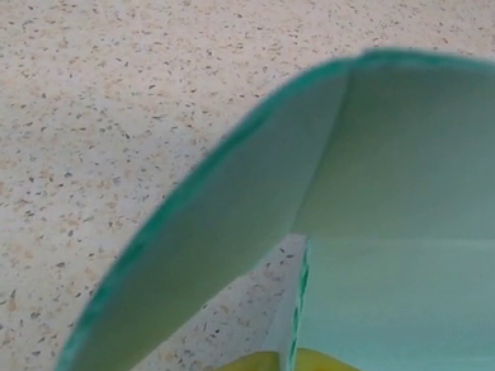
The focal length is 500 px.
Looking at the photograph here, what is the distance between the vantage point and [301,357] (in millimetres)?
84

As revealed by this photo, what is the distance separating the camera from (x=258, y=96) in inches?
11.42

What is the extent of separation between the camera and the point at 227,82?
0.971ft

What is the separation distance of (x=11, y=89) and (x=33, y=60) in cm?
2.6

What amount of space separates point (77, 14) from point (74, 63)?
50mm

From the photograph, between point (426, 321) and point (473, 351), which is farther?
point (473, 351)

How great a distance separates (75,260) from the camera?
0.717ft

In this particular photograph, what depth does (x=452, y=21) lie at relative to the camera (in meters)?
0.353

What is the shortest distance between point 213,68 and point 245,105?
36 mm

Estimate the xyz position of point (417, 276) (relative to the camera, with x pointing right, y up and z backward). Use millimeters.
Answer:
(34, -18, -97)

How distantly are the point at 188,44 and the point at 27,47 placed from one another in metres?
0.095

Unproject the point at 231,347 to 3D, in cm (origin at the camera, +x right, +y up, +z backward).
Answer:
(-0.6, -6.5, -19.8)

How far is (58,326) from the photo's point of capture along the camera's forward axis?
200 mm

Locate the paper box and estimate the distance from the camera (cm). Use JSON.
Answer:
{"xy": [467, 276], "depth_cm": 9.9}

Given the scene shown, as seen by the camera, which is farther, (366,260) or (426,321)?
(426,321)

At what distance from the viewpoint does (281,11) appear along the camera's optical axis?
0.346 metres

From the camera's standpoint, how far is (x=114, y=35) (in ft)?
1.042

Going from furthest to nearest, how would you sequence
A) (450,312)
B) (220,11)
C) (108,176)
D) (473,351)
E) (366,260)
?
1. (220,11)
2. (108,176)
3. (473,351)
4. (450,312)
5. (366,260)
